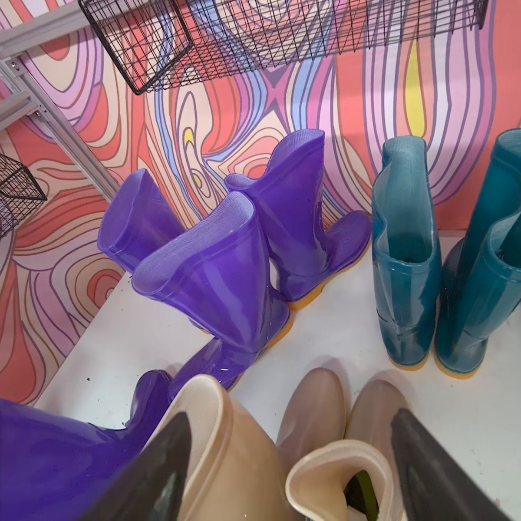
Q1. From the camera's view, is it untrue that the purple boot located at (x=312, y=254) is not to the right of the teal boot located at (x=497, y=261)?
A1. no

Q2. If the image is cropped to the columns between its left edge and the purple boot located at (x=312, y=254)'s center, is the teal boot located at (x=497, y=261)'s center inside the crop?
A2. no

